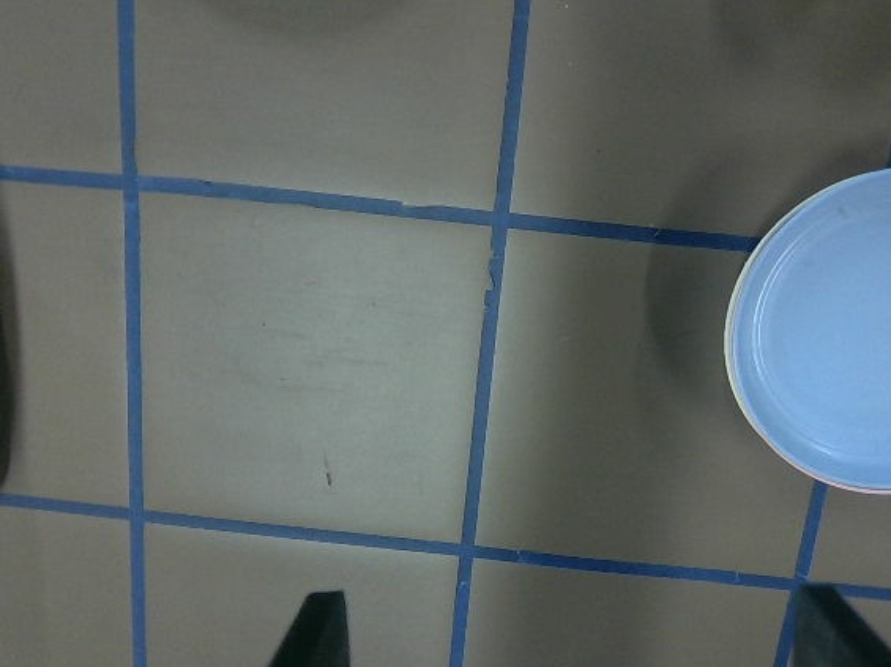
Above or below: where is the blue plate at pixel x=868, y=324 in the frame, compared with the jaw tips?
above
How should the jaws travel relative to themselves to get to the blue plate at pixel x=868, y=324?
0.222 meters to the right, 0.035 meters up, 0.321 meters forward
